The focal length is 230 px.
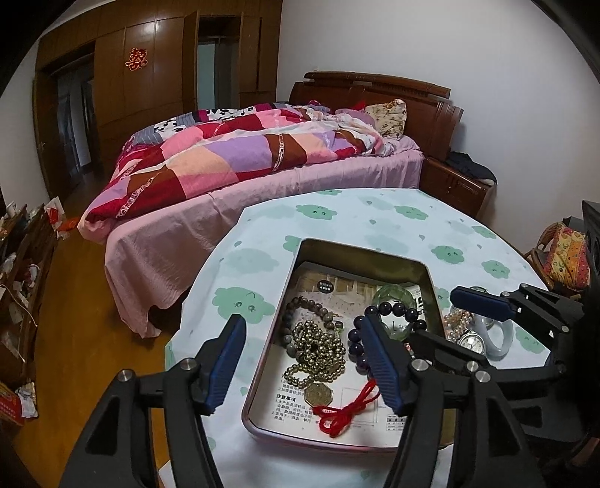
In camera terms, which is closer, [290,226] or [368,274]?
[368,274]

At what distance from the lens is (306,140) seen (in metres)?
1.007

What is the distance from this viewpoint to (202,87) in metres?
2.685

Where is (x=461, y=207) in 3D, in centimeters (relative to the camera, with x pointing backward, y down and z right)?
(-130.7, -36.1, 110.7)

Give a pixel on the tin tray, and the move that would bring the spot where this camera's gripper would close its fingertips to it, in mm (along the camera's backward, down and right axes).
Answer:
(428, 286), offset (-89, -5, 135)

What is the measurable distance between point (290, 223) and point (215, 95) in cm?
394.6

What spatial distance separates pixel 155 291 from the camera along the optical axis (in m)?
0.692

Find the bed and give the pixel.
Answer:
(263, 150)

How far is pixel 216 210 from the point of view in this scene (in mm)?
729

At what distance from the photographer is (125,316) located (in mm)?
650

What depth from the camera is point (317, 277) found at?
265 millimetres

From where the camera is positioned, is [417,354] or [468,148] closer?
[417,354]

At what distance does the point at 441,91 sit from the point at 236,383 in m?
2.071

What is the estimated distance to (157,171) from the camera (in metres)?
0.677

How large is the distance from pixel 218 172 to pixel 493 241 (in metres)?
0.834

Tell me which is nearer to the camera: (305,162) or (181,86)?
(305,162)

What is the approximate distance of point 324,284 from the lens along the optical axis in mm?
259

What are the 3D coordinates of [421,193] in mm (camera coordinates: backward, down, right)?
(-472, -152, 276)

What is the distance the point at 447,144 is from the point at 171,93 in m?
3.094
